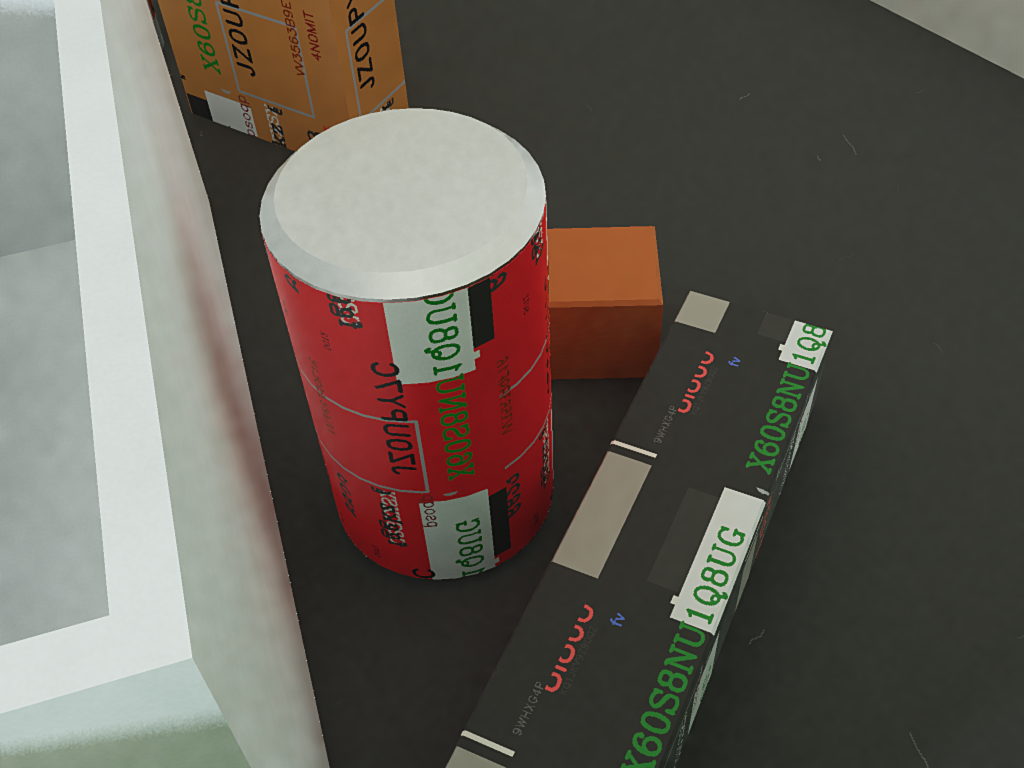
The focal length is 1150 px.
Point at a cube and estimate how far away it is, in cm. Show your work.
Location: (603, 302)
Opposite edges: (603, 227), (607, 377)
Size in pixels = sqrt((607 - 603)^2 + (377 - 227)^2) = 150 px
True size: about 4.9 cm
Distance = focal length * true size / size in pixels = 1150 * 4.9 / 150 = 37.6 cm
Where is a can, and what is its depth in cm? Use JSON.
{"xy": [421, 333], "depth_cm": 25.2}
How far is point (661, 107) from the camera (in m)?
0.479
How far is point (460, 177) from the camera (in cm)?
26.3
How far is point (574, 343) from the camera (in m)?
0.369
